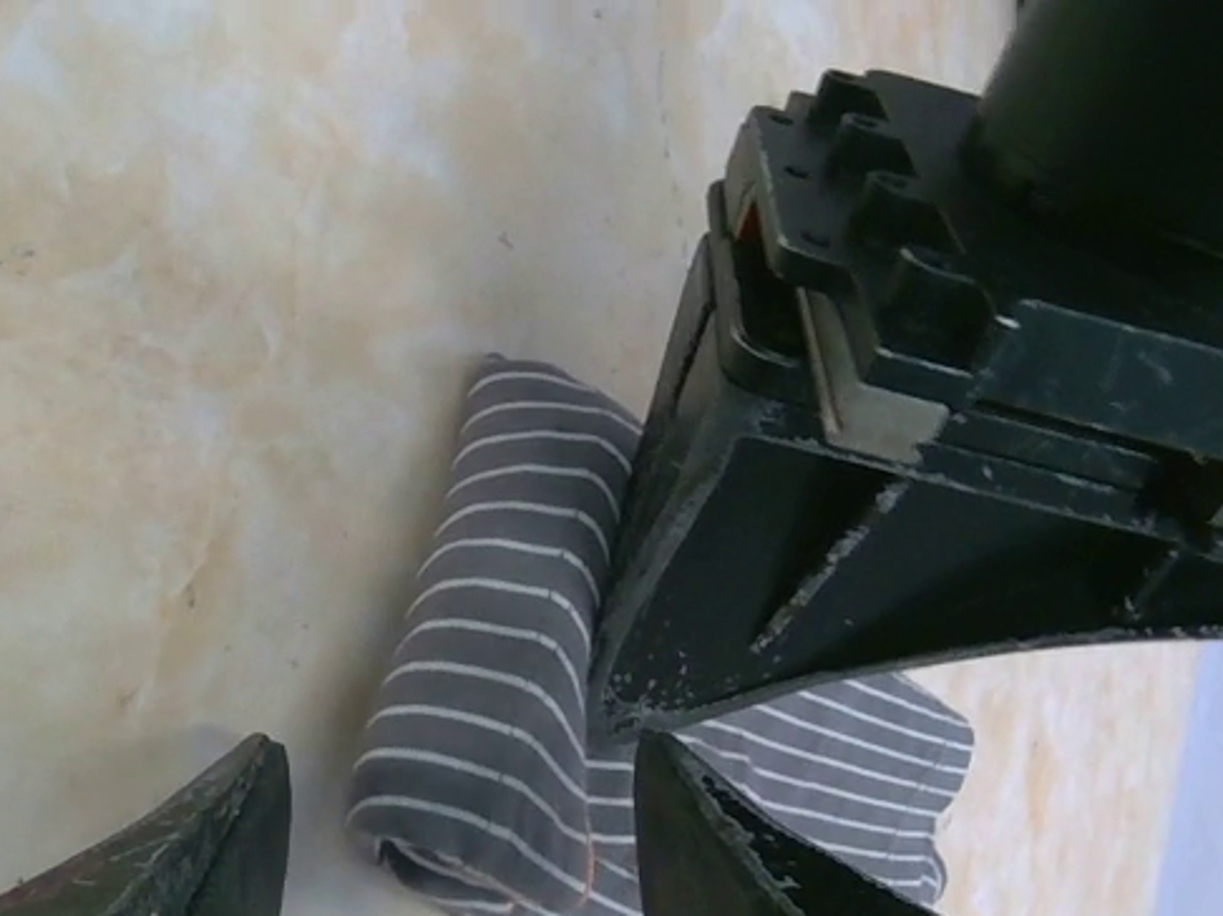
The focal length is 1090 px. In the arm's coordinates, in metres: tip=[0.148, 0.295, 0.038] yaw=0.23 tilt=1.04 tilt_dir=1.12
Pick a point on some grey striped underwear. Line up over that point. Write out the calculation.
Grey striped underwear: at (491, 653)
Where the gripper would land: (462, 758)
Gap right in the picture ≈ 0.005 m
Gap up in the picture ≈ 0.013 m
Picture right, in the arm's axes = (cos(yaw), sin(yaw)) = (cos(0.23), sin(0.23)) = (0.974, 0.228)
Picture up, in the arm's axes = (-sin(yaw), cos(yaw)) = (-0.228, 0.974)
Move = gap right * picture right + gap up * picture up = 0.005 * (0.974, 0.228) + 0.013 * (-0.228, 0.974) = (0.002, 0.014) m
New position = tip + move = (0.148, 0.295) + (0.002, 0.014) = (0.150, 0.309) m
Length of the move = sqrt(0.002^2 + 0.014^2) = 0.014 m
Lined up before moving (within 0.02 m)? 0.014 < 0.02, so yes
